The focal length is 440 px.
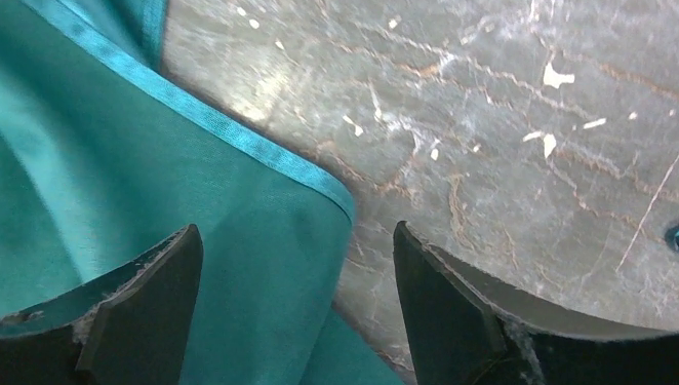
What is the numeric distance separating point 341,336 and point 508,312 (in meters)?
0.117

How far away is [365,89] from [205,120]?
0.218ft

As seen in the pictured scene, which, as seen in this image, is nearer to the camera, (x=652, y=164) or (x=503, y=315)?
(x=503, y=315)

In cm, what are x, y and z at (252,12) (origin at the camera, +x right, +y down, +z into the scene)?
(-3.5, -7.3, 17.7)

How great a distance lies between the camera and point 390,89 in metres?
0.177

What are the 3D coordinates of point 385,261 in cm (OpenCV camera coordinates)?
(1.8, 2.8, 18.5)

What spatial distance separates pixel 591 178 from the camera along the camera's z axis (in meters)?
0.175

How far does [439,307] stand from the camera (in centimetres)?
9.9

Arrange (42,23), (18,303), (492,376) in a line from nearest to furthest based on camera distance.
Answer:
(492,376), (42,23), (18,303)

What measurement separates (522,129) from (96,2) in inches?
7.00

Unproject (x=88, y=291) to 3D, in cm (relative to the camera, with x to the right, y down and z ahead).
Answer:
(-5.2, 2.0, 8.7)

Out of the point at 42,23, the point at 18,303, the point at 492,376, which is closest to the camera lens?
the point at 492,376

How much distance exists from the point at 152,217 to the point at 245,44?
0.083 metres

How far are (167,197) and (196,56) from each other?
0.061m

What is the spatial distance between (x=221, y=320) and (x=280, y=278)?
32 millimetres

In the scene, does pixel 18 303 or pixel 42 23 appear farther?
pixel 18 303

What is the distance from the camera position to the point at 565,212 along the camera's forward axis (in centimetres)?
17.8

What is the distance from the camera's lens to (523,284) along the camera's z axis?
18.2 centimetres

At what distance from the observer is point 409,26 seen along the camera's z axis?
0.173m

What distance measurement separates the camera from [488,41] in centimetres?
17.2

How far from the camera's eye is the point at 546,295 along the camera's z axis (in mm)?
182

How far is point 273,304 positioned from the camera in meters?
0.184

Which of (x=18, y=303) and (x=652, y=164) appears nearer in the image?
(x=652, y=164)
